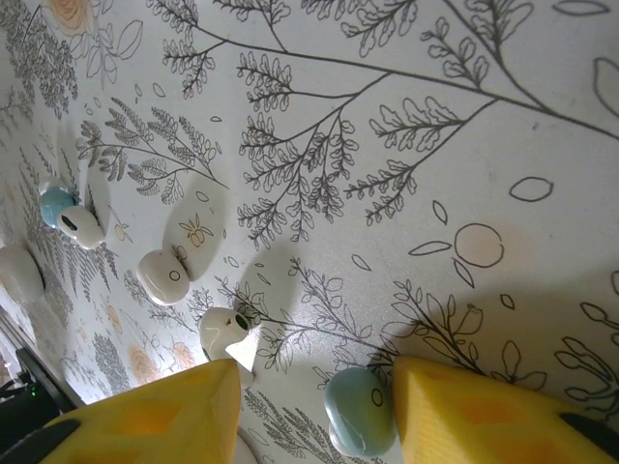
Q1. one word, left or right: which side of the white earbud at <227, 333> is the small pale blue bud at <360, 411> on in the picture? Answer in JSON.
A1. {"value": "right"}

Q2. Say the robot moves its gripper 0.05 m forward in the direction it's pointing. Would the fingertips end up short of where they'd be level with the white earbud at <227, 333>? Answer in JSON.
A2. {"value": false}

